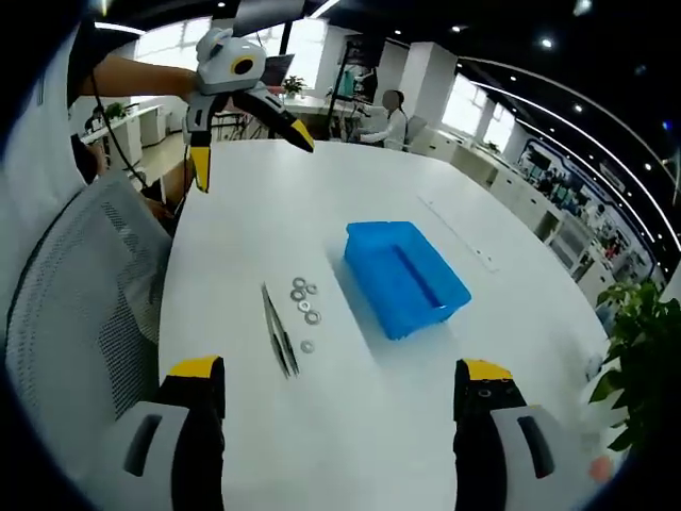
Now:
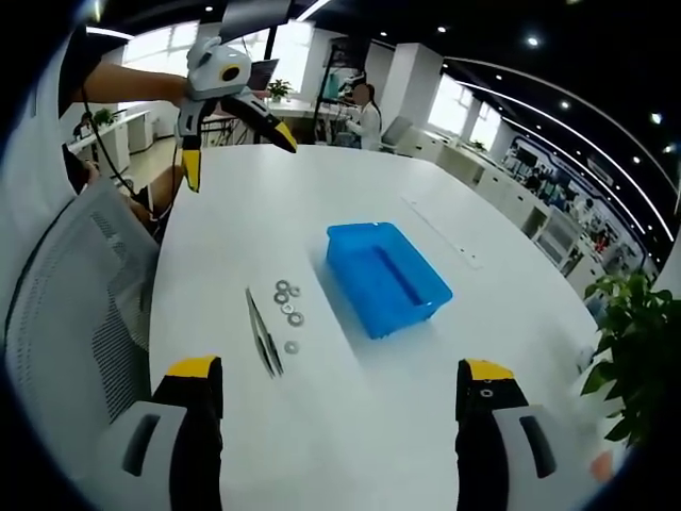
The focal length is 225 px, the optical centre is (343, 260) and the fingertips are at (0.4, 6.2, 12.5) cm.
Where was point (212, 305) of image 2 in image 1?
[226, 301]
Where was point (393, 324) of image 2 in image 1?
[411, 325]
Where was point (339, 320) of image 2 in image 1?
[357, 320]
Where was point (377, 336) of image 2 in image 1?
[395, 337]
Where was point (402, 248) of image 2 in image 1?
[421, 248]
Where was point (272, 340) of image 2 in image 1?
[288, 338]
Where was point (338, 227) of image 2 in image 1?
[357, 224]
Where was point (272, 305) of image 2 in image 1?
[289, 302]
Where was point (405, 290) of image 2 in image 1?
[424, 290]
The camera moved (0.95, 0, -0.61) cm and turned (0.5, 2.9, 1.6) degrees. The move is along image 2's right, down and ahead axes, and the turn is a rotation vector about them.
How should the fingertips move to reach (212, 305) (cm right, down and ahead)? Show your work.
Match in image 1: (226, 301)
Lens distortion: too large to triangulate
Depth by eye ≈ 23.8 cm
Right of the camera ≈ -16.0 cm
Down from the camera ≈ 5.5 cm
Offset = (right, down, depth) - fingertips = (-16.0, 5.5, 23.8) - (0.4, 6.2, 12.5) = (-16.4, -0.7, 11.3) cm
Between the fingers? no
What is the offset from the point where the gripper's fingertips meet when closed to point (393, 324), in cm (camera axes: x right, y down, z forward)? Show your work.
Match in image 1: (411, 325)
Lens distortion: small
Without the rotation = (411, 325) rotated by (-0.5, -2.9, -1.6) degrees = (401, 324)
Parallax in x = 401 - 393 = 8 px, too small to triangulate
Depth by eye ≈ 22.7 cm
Right of the camera ≈ 5.3 cm
Down from the camera ≈ 6.8 cm
Offset = (right, down, depth) - fingertips = (5.3, 6.8, 22.7) - (0.4, 6.2, 12.5) = (4.9, 0.6, 10.2) cm
Between the fingers? no
